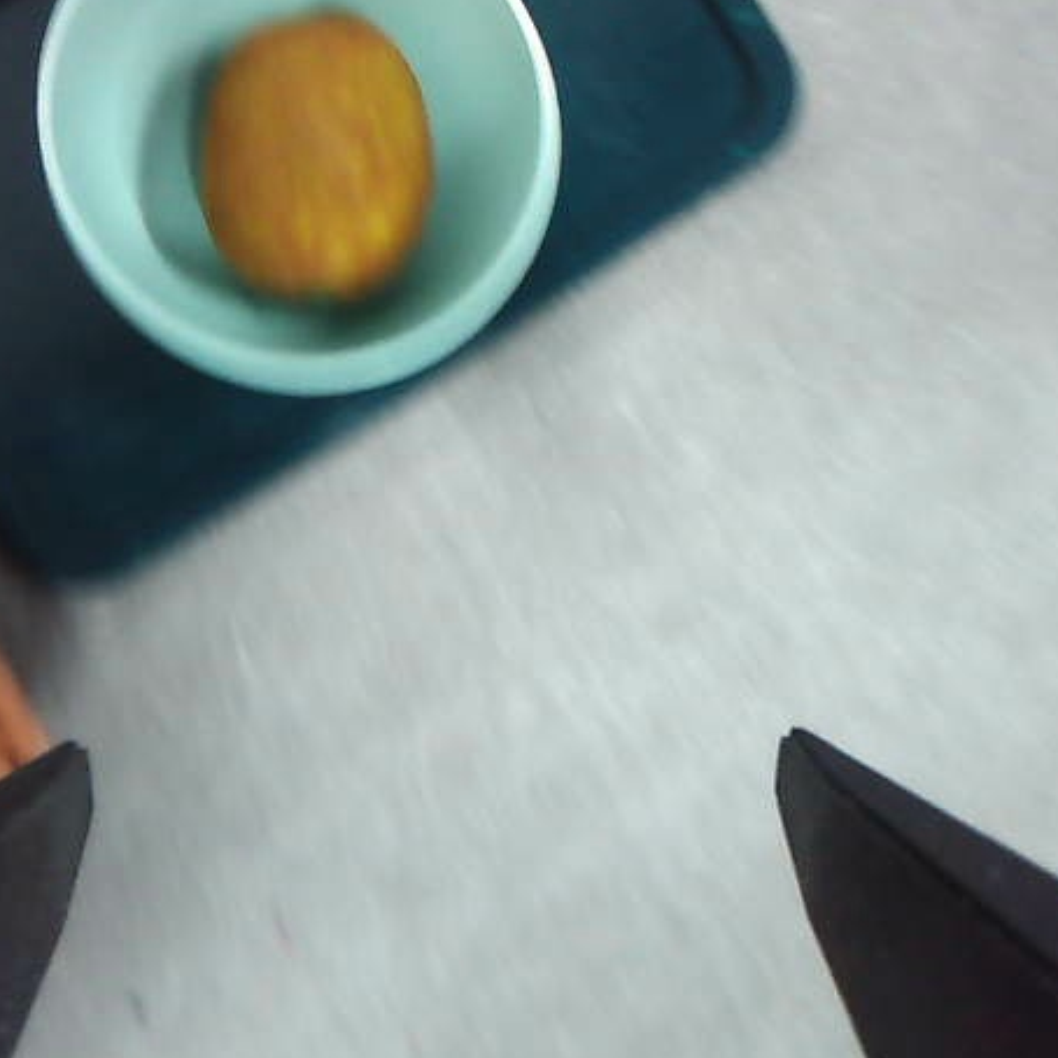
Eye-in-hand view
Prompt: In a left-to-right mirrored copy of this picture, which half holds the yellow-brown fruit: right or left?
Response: Right.

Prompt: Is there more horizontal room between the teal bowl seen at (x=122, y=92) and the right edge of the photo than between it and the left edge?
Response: Yes.

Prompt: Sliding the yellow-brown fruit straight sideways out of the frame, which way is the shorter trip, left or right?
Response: Left.

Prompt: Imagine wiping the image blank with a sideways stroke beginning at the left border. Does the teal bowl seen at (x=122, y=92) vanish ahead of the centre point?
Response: Yes.

